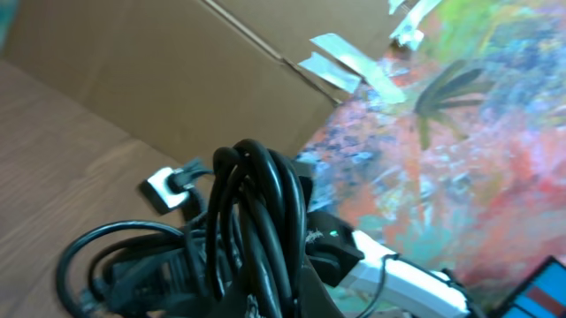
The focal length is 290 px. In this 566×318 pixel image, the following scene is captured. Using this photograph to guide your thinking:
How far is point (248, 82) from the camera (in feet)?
2.663

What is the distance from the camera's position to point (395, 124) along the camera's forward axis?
0.918 m

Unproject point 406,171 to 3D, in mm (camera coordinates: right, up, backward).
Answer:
(427, -43, -998)

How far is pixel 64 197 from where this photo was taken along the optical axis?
1.789ft

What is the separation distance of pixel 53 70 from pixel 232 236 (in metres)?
0.918

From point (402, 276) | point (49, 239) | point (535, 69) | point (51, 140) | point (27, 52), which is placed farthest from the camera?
point (535, 69)

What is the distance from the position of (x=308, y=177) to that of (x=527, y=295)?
50.28 inches

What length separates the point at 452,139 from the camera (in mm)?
949

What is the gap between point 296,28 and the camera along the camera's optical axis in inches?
29.97

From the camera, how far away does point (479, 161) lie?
991mm

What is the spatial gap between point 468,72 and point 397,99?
0.219 m

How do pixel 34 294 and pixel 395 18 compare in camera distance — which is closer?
pixel 34 294

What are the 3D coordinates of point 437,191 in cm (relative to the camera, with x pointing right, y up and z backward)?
(55.8, -11.6, -103.9)

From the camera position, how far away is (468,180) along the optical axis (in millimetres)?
1023

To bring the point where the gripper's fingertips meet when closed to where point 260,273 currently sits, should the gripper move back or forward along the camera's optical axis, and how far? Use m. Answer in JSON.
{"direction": "back", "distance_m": 0.020}

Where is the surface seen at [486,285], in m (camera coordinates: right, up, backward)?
(0.902, -0.562, -1.263)

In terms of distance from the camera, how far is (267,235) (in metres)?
0.081

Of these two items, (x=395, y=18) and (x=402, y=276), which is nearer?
(x=402, y=276)

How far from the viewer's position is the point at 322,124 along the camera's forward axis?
34.74 inches

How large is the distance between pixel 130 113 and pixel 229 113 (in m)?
0.283

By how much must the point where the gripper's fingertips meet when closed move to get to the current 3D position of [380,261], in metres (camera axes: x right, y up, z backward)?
(0.120, -0.091, -0.256)

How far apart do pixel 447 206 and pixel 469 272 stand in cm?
39.4

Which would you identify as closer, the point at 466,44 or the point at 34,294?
the point at 34,294

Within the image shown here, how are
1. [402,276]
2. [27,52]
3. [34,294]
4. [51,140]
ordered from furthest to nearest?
[27,52] → [51,140] → [34,294] → [402,276]

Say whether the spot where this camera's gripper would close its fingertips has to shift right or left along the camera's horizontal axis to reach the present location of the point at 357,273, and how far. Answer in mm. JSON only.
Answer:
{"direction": "right", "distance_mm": 88}

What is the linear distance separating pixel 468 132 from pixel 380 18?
0.486 m

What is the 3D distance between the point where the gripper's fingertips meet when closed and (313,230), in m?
0.251
